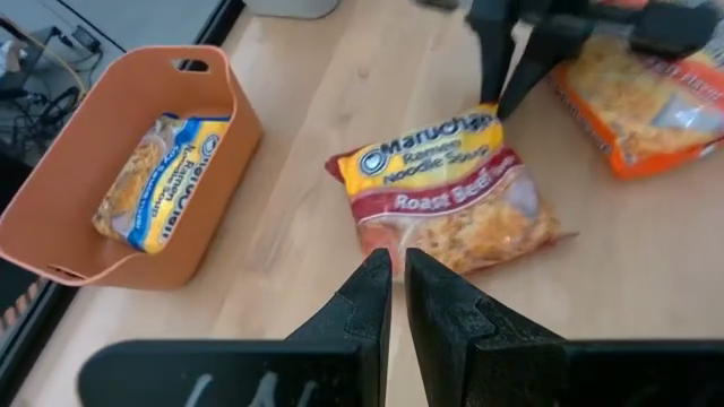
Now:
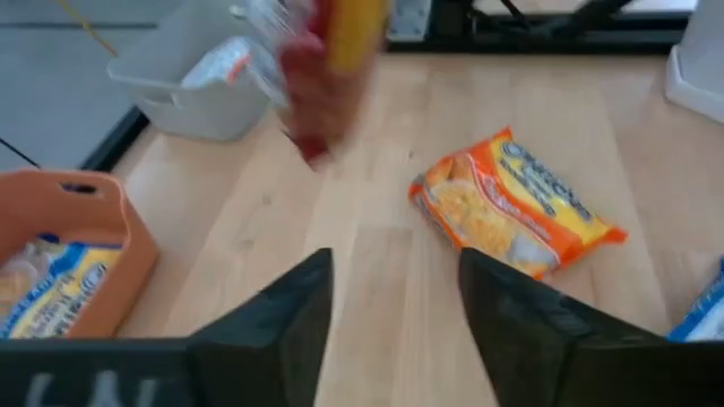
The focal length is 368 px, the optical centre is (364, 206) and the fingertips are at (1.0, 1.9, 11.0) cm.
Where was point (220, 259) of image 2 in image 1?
[319, 134]
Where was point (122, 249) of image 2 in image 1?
[230, 120]
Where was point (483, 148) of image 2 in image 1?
out of view
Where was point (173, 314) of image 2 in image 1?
[279, 183]
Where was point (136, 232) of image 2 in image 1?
[241, 104]
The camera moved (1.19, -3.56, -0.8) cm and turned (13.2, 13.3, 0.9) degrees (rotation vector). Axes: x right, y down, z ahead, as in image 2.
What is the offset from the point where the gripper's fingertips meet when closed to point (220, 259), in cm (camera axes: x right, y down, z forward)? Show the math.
Match in image 1: (319, 134)
Lens distortion: small
Corrected for the turn = (319, 134) rotated by (-13.2, -13.3, -0.9) degrees = (229, 220)
Parallax in y = 220 - 259 = -39 px
Pixels from centre = 220 - 206 = 14 px
Depth = (focal length · move down - pixels from centre · move ahead) / parallax = (368 · (-3.56) - 14 · (-0.8)) / (-39) = (-1310.08 - (-11.2)) / (-39) = -1298.88 / (-39) = 33.3 cm
Right of the camera ≈ -13.2 cm
Down from the camera ≈ 4.8 cm
From the fingertips = (right, down, depth) - fingertips = (-13.2, 4.8, 33.3) - (1.0, 1.9, 11.0) = (-14.2, 2.9, 22.3) cm
Between the fingers? no
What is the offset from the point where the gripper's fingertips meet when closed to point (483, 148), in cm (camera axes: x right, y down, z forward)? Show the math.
Match in image 1: out of view, so can't triangulate
Estimated depth ≈ 32.8 cm
Right of the camera = (x - centre x) · depth / focal length = (483 - 364) · 32.8 / 368 = 10.6 cm
Down from the camera = (y - centre y) · depth / focal length = (148 - 206) · 32.8 / 368 = -5.2 cm
From the fingertips = (right, down, depth) - fingertips = (10.6, -5.2, 32.8) - (1.0, 1.9, 11.0) = (9.6, -7.1, 21.8) cm
Between the fingers? no
